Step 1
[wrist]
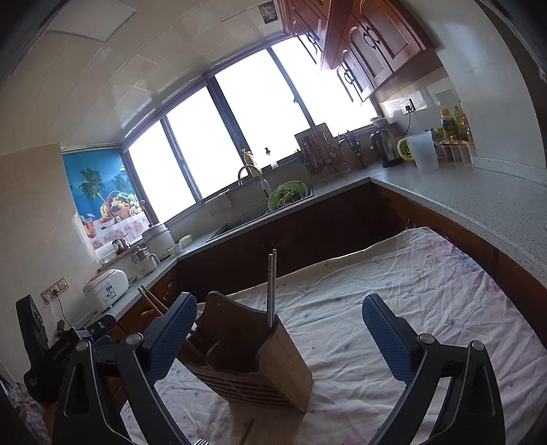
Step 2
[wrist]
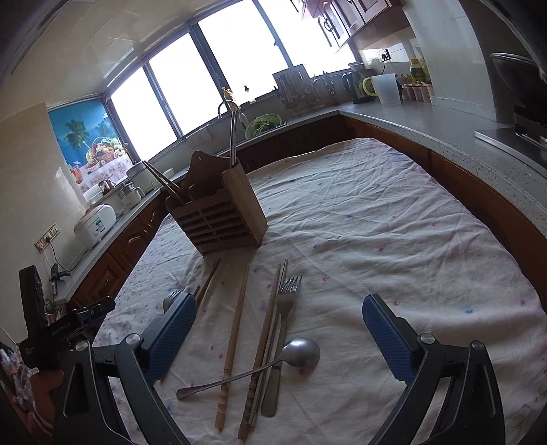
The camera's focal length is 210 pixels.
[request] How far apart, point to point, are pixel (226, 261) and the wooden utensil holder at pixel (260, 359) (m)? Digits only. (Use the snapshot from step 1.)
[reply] 1.26
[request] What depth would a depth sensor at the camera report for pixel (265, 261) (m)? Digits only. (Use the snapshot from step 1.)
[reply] 1.35
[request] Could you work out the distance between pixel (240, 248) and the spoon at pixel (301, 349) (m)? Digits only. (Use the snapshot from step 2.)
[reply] 0.24
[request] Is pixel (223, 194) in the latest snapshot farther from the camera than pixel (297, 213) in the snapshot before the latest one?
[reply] No.
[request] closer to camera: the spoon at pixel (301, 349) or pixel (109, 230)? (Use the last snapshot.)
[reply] spoon at pixel (301, 349)
